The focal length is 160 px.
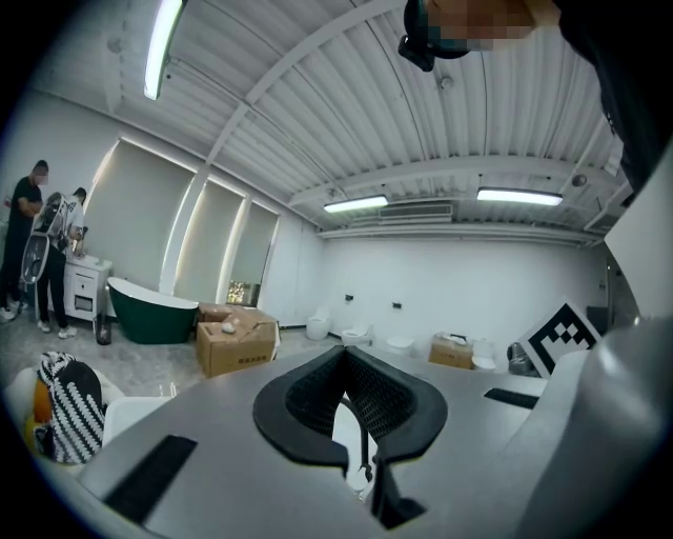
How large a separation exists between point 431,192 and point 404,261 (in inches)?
55.18

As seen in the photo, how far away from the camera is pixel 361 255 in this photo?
358.0cm

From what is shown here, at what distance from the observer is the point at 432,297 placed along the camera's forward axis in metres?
2.597

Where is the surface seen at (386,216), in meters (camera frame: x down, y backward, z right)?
(-0.920, -2.643, 0.821)

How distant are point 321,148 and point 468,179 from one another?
1966 millimetres

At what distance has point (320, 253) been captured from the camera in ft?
13.403

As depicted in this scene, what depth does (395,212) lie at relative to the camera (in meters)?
2.488

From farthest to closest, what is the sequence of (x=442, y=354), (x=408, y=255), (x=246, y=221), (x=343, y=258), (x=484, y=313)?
(x=343, y=258), (x=408, y=255), (x=246, y=221), (x=484, y=313), (x=442, y=354)

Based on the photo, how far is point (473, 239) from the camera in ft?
7.756

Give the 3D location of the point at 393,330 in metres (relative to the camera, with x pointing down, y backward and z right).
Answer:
(1.171, -2.840, 1.038)

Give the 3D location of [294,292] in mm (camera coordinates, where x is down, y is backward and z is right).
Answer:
(526, -3488, -1004)

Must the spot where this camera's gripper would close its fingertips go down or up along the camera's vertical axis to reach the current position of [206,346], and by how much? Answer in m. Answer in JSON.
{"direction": "down", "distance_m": 0.672}

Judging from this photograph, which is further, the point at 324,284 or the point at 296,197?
the point at 324,284

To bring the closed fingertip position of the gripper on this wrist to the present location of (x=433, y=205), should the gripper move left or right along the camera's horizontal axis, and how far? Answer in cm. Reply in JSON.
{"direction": "right", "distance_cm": 140.0}

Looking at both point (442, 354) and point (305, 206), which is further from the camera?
point (305, 206)

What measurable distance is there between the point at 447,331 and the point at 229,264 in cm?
391.3

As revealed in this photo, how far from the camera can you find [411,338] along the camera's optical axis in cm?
261.2

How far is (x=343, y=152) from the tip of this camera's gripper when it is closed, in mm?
2187

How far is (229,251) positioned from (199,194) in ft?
3.520

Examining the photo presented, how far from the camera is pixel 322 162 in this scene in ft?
6.447

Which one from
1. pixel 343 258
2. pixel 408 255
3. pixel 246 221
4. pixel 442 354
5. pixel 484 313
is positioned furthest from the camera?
pixel 343 258

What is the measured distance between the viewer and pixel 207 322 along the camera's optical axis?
1473mm

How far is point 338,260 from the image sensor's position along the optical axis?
12.780 ft

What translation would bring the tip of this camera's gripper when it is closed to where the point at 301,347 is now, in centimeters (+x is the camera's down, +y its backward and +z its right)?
(132.4, -244.6, -67.2)

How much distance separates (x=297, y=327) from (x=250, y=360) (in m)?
2.158

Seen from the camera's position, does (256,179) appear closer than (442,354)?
No

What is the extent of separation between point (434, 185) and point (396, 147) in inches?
32.75
